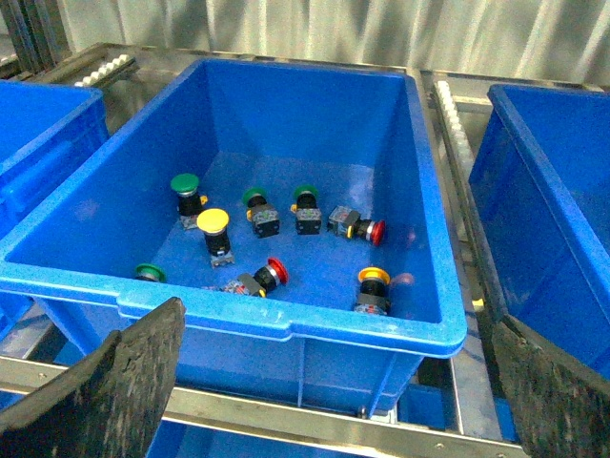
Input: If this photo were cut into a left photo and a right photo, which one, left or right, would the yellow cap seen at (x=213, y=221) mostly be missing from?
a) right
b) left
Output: a
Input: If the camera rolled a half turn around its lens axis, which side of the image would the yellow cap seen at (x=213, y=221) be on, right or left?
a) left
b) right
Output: b
